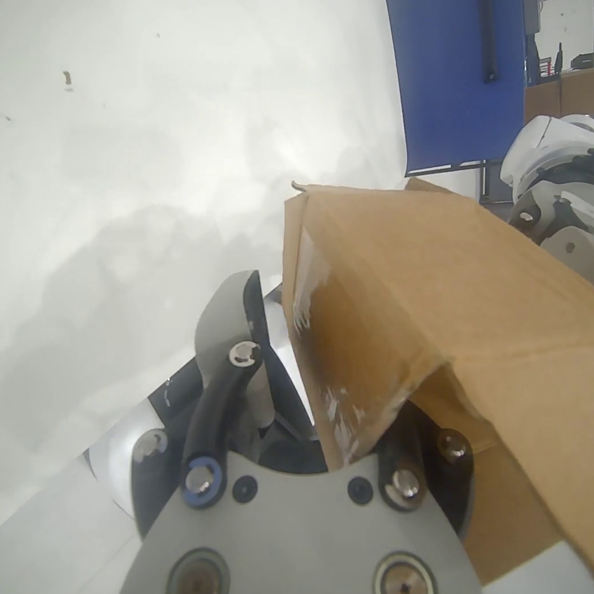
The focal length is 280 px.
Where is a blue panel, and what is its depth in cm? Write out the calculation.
Position in the image: (452, 85)
Endpoints: (399, 87), (524, 73)
Size in pixels = sqrt((524 - 399)^2 + (87 - 73)^2) = 126 px
Physical size ≈ 21.1 cm
Depth = focal length * physical size / size in pixels = 280 * 21.1 / 126 = 46.9 cm
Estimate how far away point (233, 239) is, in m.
0.260
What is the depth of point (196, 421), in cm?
7.1
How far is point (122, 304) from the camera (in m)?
0.195
